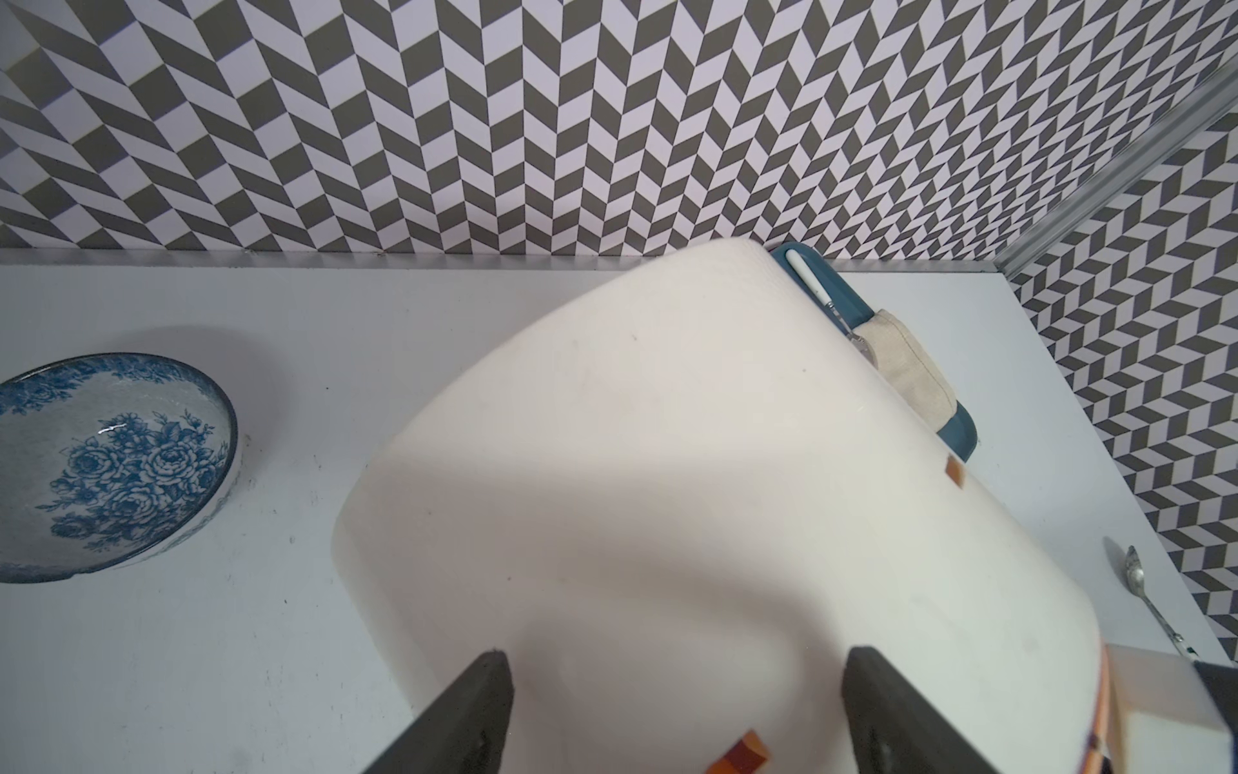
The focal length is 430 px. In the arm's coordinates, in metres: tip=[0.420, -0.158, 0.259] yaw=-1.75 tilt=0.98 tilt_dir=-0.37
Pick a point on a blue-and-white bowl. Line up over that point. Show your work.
Blue-and-white bowl: at (152, 474)
Going straight down, the gripper lands at: (652, 658)
Error right in the image: about -0.261 m
Error up in the image: about 0.095 m
Image right, in the arm's axes = (cos(yaw), sin(yaw)) = (cos(-1.75), sin(-1.75)) = (-0.178, -0.984)
Image up, in the arm's axes = (-sin(yaw), cos(yaw)) = (0.984, -0.178)
Move = error right * image right + error up * image up = -0.261 * (-0.178, -0.984) + 0.095 * (0.984, -0.178) = (0.140, 0.240) m
Target = tip + move = (0.420, -0.158) + (0.140, 0.240) = (0.560, 0.082) m
Length of the move = sqrt(0.140^2 + 0.240^2) = 0.278 m
Already lined up (within 0.02 m)? 0.278 >= 0.02, so no
